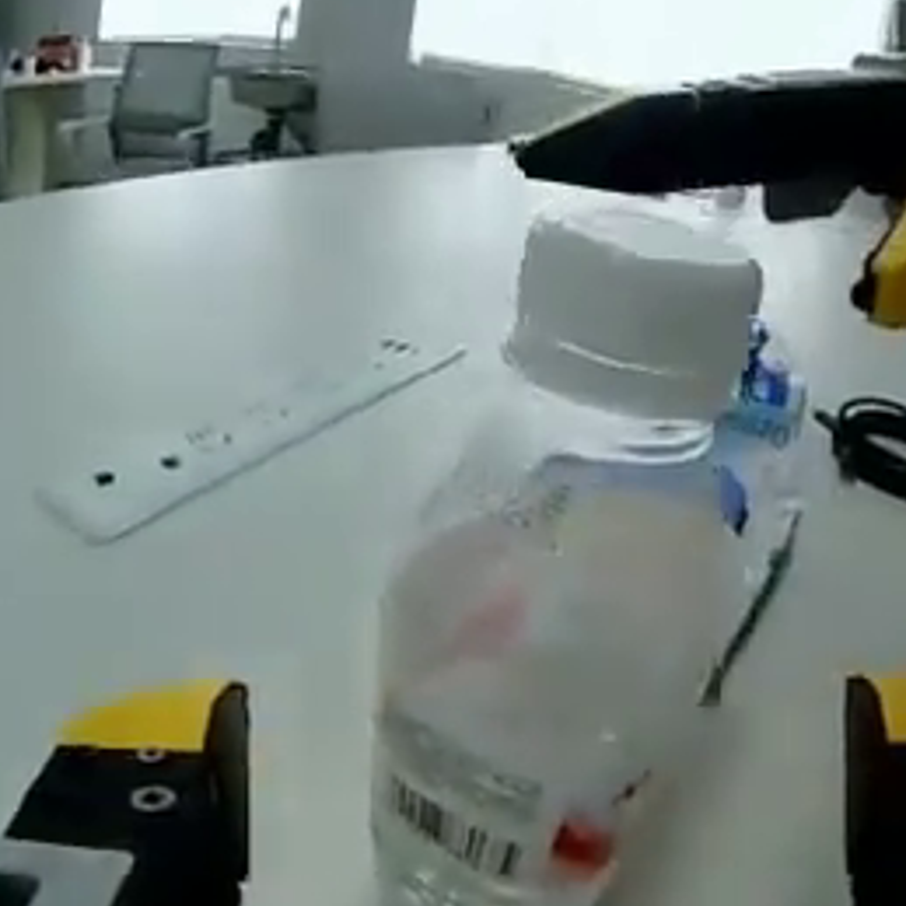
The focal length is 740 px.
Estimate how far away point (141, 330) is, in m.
0.44
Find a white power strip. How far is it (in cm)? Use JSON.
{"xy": [141, 477], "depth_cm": 29.9}
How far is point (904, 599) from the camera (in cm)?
31.5
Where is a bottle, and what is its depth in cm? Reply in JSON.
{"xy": [568, 582], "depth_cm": 9.3}
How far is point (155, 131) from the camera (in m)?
2.51
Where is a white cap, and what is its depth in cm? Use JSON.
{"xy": [638, 302], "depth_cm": 8.5}
